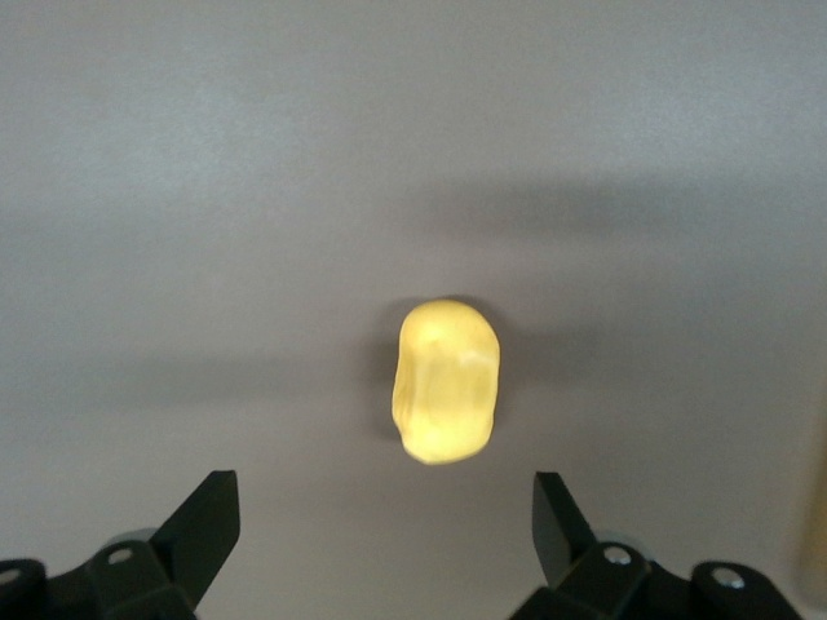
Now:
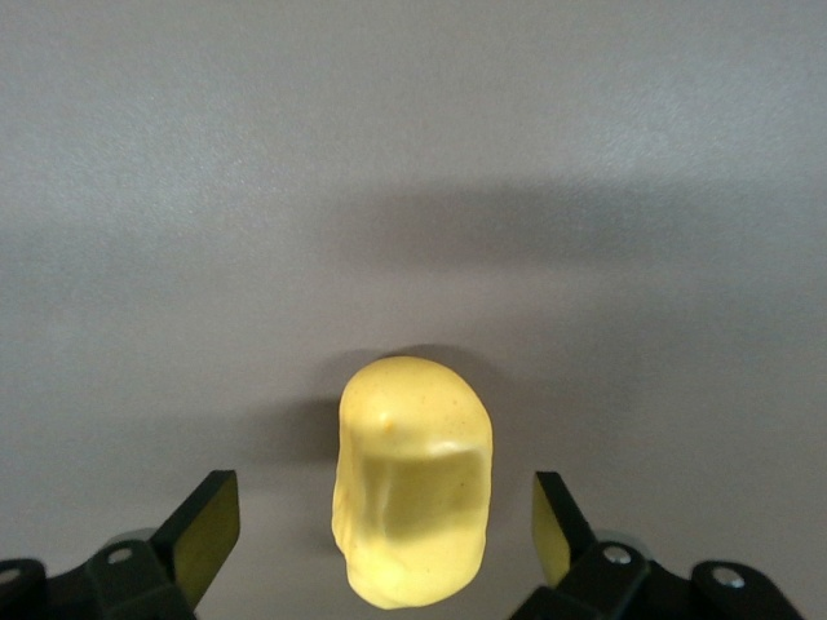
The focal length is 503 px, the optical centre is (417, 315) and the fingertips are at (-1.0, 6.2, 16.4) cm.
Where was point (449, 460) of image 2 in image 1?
[471, 365]
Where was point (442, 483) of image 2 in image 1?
[466, 378]
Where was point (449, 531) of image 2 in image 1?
[469, 410]
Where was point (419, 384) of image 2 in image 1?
[453, 316]
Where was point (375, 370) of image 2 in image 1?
[425, 307]
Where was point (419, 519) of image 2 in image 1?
[451, 401]
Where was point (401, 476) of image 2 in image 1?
[440, 374]
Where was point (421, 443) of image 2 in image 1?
[454, 353]
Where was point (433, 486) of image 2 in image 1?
[461, 380]
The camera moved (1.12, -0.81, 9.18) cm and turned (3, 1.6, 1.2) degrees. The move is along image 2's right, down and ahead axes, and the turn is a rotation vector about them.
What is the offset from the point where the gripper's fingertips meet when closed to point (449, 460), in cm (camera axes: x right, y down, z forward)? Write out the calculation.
Same point in image 1: (471, 365)
Lens distortion: small
Corrected for the turn = (471, 365) rotated by (-3, -1.6, -1.2) degrees = (458, 391)
Disparity in y = 391 - 460 = -69 px
Pixels from centre = 391 - 315 = 76 px
Depth = (focal length × move down - pixels from centre × move ahead) / disparity = (503 × (-0.81) - 76 × 9.18) / (-69) = (-407.43 - 697.68) / (-69) = -1105.11 / (-69) = 16.0 cm
Right of the camera = (x - centre x) × depth / focal length = (449 - 417) × 16.0 / 503 = 1.0 cm
Down from the camera = (y - centre y) × depth / focal length = (460 - 315) × 16.0 / 503 = 4.6 cm
From the fingertips = (right, down, depth) - fingertips = (1.0, 4.6, 16.0) - (-1.0, 6.2, 16.4) = (2.0, -1.6, -0.4) cm
If I closed now, would that point be between the fingertips? maybe
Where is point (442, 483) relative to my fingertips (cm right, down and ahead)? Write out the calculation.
Same point in image 1: (466, 378)
Lens distortion: small
Corrected for the turn = (466, 378) rotated by (-3, -1.6, -1.2) degrees = (454, 404)
Disparity in y = 404 - 483 = -79 px
Pixels from centre = 404 - 315 = 89 px
Depth = (focal length × move down - pixels from centre × move ahead) / disparity = (503 × (-0.81) - 89 × 9.18) / (-79) = (-407.43 - 817.02) / (-79) = -1224.45 / (-79) = 15.5 cm
Right of the camera = (x - centre x) × depth / focal length = (442 - 417) × 15.5 / 503 = 0.8 cm
Down from the camera = (y - centre y) × depth / focal length = (483 - 315) × 15.5 / 503 = 5.2 cm
From the fingertips = (right, down, depth) - fingertips = (0.8, 5.2, 15.5) - (-1.0, 6.2, 16.4) = (1.8, -1.0, -0.9) cm
If I closed now, would that point be between the fingertips? maybe
